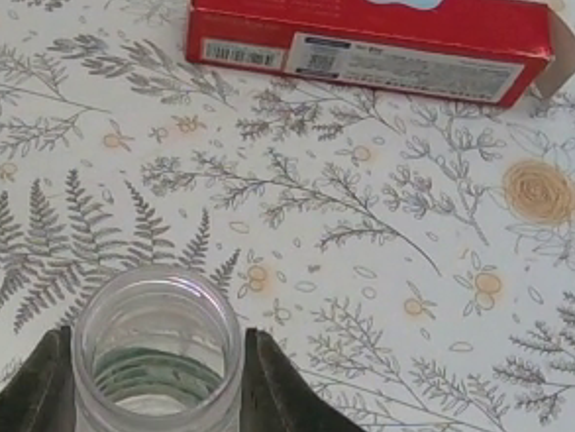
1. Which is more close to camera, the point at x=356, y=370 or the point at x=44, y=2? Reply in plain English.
Weighing the point at x=356, y=370 against the point at x=44, y=2 for camera distance, the nearer is the point at x=356, y=370.
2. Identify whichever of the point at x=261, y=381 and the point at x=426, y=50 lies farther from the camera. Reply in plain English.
Checking the point at x=261, y=381 against the point at x=426, y=50, the farther from the camera turns out to be the point at x=426, y=50.
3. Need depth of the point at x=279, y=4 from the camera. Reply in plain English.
Along the camera's viewing axis, the point at x=279, y=4 is 40.5 centimetres out.
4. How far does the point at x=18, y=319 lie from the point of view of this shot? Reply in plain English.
The point at x=18, y=319 is at a depth of 35.0 centimetres.
